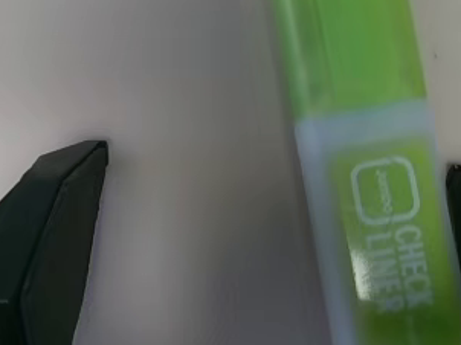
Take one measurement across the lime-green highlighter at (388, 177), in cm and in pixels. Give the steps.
True size ≈ 2.4 cm
Opposite edges: (306, 192), (440, 168)
Size in the image = √((440 − 306)² + (192 − 168)²) = 136 px
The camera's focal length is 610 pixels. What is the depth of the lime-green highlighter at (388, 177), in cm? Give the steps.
Distance from the camera = focal length × true size ÷ size in the image = 610 × 2.4 ÷ 136 = 10.8 cm
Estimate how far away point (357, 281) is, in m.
0.11
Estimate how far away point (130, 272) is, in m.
0.12
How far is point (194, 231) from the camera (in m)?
0.12
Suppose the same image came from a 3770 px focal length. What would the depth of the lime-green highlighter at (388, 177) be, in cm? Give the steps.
Distance from the camera = focal length × true size ÷ size in the image = 3770 × 2.4 ÷ 136 = 66.5 cm
